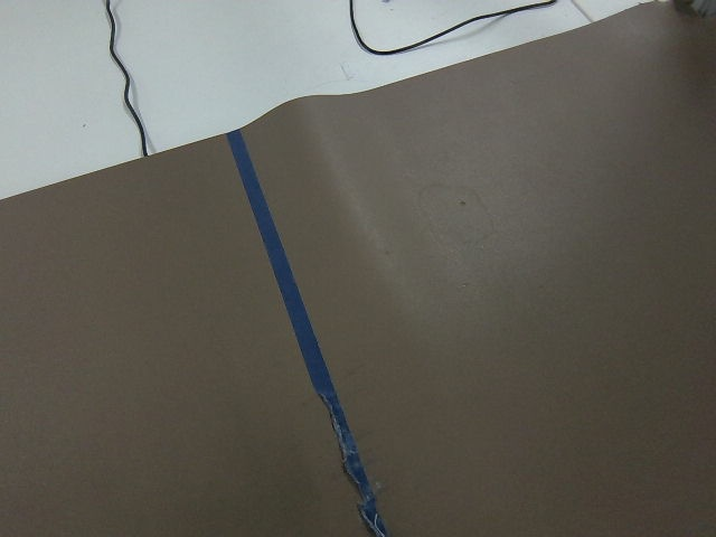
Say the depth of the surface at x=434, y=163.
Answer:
approximately 347 millimetres
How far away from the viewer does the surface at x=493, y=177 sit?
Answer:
approximately 340 millimetres
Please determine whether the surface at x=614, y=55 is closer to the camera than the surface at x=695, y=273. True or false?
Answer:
false
